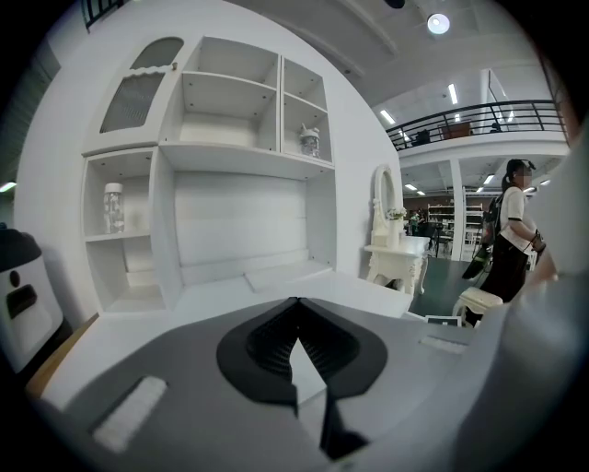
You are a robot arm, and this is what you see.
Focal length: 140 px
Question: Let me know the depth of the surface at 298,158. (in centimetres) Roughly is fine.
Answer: 50

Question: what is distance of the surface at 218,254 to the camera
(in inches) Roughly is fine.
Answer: 23

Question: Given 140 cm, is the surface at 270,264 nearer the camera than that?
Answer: Yes.

